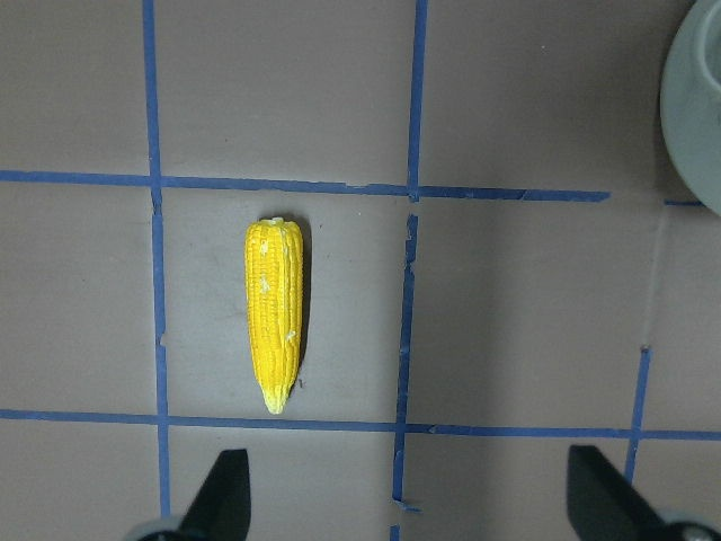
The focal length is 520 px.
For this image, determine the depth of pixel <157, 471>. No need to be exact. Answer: Approximately 53 cm.
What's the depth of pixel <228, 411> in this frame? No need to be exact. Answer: That's 52 cm.
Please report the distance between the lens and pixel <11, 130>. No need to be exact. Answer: Somewhere near 47 cm.
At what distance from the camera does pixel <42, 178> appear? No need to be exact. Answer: Maybe 48 cm.
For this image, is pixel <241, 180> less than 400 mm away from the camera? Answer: no
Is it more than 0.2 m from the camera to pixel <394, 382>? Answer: yes
